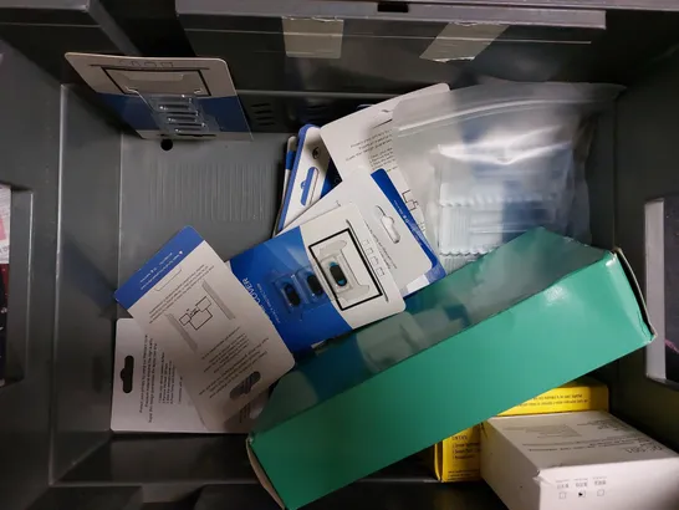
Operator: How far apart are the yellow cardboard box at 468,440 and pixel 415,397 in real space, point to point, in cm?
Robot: around 10.0 centimeters
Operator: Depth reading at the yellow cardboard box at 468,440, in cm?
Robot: around 63.8 centimeters
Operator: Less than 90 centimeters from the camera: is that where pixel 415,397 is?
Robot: yep
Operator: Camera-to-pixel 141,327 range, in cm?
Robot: around 72.1 centimeters
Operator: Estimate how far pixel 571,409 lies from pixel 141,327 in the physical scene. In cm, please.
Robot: around 32.1 centimeters
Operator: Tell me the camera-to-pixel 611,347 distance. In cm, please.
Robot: around 55.0 centimeters
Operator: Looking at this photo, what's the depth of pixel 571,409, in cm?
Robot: around 65.5 centimeters
